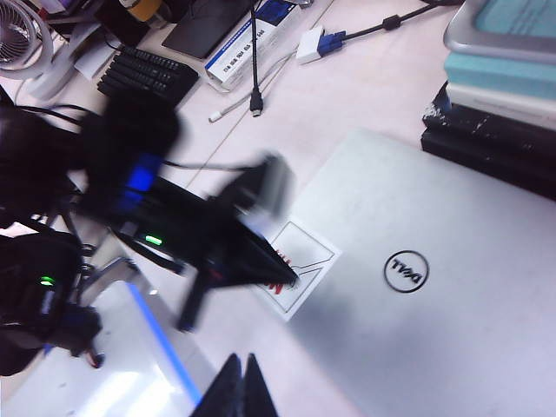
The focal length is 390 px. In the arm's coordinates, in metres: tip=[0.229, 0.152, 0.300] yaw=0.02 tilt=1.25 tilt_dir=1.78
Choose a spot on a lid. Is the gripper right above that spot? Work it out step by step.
Lid: at (452, 287)
Where the gripper would land: below the image
Offset right in the image: about 0.026 m
Offset up in the image: about 0.123 m
Image right, in the arm's axes = (cos(yaw), sin(yaw)) = (cos(0.02), sin(0.02)) = (1.000, 0.020)
Image up, in the arm's axes = (-sin(yaw), cos(yaw)) = (-0.020, 1.000)
Move = offset right * image right + offset up * image up = 0.026 * (1.000, 0.020) + 0.123 * (-0.020, 1.000) = (0.024, 0.124) m
Goal = tip + move = (0.229, 0.152) + (0.024, 0.124) = (0.253, 0.276) m
Length of the move = sqrt(0.024^2 + 0.124^2) = 0.126 m
Lined up (within 0.02 m)? 0.126 >= 0.02, so no
